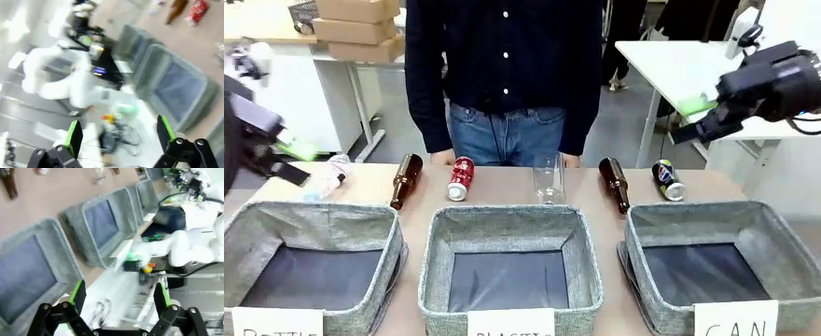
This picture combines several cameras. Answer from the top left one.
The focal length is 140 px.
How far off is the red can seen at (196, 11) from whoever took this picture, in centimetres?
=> 42.8
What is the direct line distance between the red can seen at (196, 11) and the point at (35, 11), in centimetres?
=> 483.5
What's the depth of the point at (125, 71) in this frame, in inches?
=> 28.8
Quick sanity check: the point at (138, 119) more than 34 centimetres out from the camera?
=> yes
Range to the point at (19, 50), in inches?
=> 147.1
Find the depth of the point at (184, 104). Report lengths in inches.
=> 17.1
